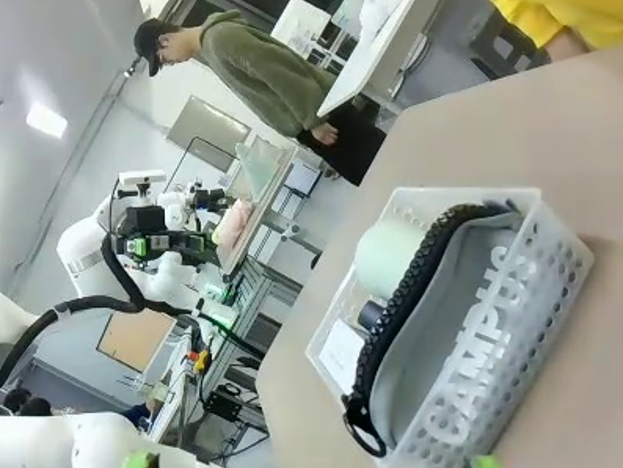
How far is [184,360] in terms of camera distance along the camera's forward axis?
2.635m

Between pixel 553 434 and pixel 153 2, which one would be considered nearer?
pixel 553 434

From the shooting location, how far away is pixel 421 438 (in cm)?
35.3

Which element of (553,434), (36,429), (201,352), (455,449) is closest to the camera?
(553,434)

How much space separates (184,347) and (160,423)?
0.586 metres

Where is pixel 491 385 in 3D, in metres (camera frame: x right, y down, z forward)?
(0.125, 0.101, 0.367)

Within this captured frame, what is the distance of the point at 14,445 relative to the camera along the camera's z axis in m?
0.757

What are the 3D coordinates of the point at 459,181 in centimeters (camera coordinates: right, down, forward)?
(17.9, -6.6, 67.6)

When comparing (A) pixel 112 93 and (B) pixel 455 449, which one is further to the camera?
(A) pixel 112 93

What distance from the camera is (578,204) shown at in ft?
1.412

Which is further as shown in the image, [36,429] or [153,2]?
[153,2]

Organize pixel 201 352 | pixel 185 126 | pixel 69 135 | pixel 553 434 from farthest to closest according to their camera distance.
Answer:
pixel 185 126 > pixel 69 135 > pixel 201 352 > pixel 553 434

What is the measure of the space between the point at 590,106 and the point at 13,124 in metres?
3.917

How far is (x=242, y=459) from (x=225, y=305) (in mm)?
718

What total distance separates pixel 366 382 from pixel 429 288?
3.05 inches

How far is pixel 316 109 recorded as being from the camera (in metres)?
2.214

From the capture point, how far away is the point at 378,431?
36.5cm

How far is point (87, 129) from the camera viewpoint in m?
5.551

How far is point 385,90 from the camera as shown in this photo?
1804mm

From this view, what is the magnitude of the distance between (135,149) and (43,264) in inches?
61.86

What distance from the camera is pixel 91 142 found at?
18.548 ft

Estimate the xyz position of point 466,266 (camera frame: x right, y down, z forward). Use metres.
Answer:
(0.109, 0.021, 0.390)

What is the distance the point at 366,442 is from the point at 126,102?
603.9 centimetres
